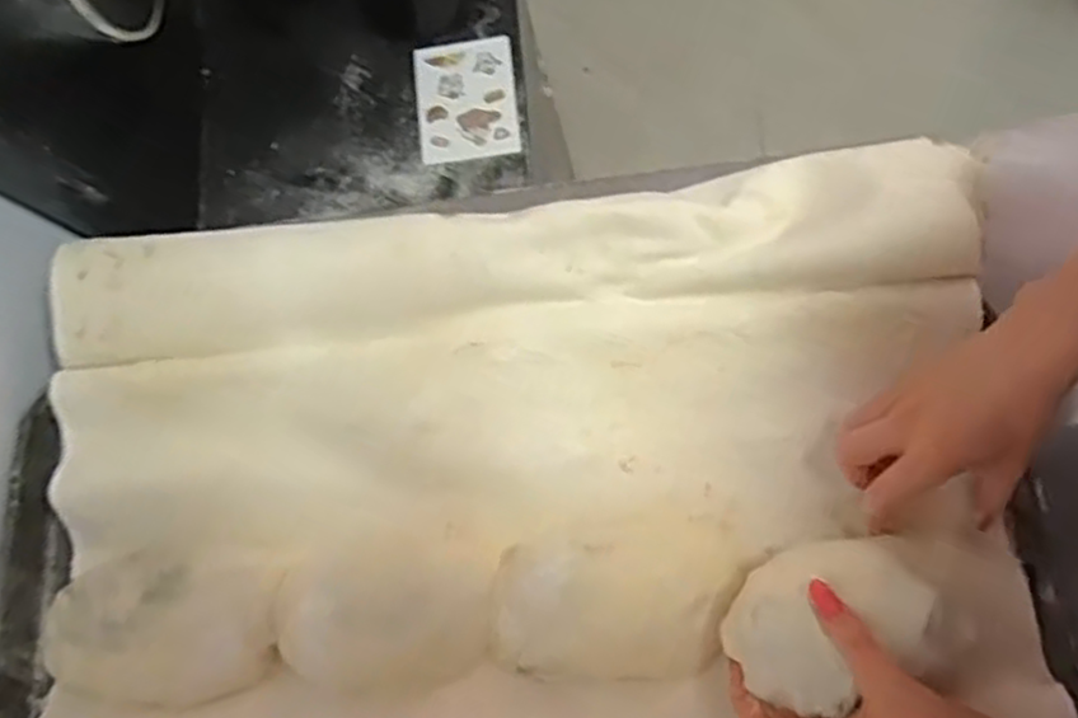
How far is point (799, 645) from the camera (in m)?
0.42
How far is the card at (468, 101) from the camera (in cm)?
73.6
